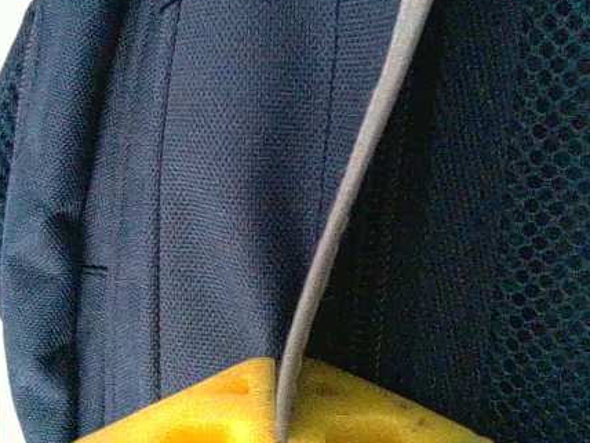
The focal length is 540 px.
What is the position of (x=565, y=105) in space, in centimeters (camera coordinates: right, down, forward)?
(3.8, -1.6, 7.6)

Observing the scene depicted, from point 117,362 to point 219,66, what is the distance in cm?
7.1

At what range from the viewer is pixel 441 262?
85 mm

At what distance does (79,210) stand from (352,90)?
0.255ft

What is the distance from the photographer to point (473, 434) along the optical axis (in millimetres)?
69

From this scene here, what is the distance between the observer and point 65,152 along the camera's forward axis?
0.394 ft

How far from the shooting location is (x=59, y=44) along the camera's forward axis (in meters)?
0.114

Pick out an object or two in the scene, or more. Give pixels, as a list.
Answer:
- grey piping [361,149]

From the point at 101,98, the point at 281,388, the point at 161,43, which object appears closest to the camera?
the point at 281,388

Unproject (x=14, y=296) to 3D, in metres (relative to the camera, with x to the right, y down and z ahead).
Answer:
(-0.067, 0.018, 0.129)

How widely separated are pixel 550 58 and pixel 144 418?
74mm

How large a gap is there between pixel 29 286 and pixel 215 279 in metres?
0.060

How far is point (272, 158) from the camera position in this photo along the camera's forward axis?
0.087 meters

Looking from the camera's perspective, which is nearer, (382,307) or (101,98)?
(382,307)

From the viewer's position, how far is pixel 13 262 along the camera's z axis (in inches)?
4.99

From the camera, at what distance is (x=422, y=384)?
0.291 ft

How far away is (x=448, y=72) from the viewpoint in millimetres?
80

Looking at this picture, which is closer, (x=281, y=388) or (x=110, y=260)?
(x=281, y=388)
